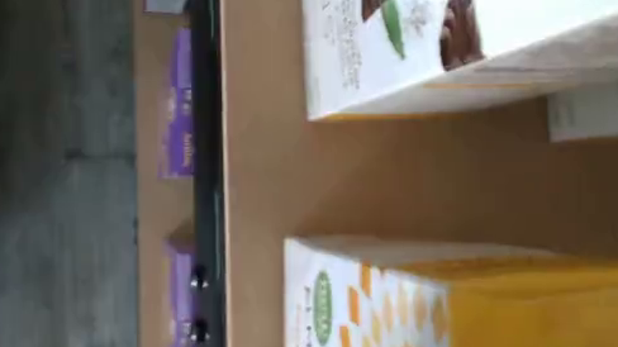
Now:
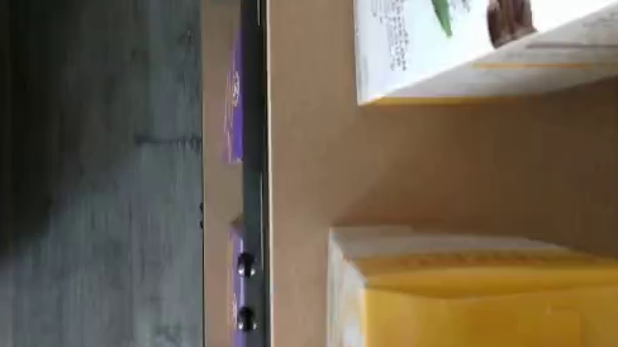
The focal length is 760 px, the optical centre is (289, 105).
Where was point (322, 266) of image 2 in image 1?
[277, 275]
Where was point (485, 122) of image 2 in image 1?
[426, 135]
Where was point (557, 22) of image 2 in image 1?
[504, 50]
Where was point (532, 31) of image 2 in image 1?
[481, 57]
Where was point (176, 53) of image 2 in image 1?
[108, 68]
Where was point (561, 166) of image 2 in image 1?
[495, 176]
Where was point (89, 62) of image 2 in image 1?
[18, 77]
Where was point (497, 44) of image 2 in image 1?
[448, 68]
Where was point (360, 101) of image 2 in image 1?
[311, 117]
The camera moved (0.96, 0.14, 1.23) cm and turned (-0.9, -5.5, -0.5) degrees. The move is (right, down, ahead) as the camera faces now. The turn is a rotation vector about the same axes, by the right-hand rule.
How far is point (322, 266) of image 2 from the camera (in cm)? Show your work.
In image 1: (277, 275)
Lens distortion: small
Corrected for the turn = (277, 275) rotated by (0.9, 5.5, 0.5) degrees = (349, 263)
Disparity in x = 349 - 322 = 27 px
Pixels from centre = 349 - 289 = 60 px
Depth = (focal length · move right - pixels from centre · move ahead) / disparity = (760 · 0.96 - 60 · 1.23) / 27 = (729.6 - 73.8) / 27 = 655.8 / 27 = 24.3 cm
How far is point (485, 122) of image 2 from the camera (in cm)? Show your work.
In image 1: (426, 135)
Lens distortion: small
Corrected for the turn = (426, 135) rotated by (0.9, 5.5, 0.5) degrees = (503, 125)
Disparity in x = 503 - 485 = 18 px
Pixels from centre = 503 - 289 = 214 px
Depth = (focal length · move right - pixels from centre · move ahead) / disparity = (760 · 0.96 - 214 · 1.23) / 18 = (729.6 - 263.22) / 18 = 466.38 / 18 = 25.9 cm
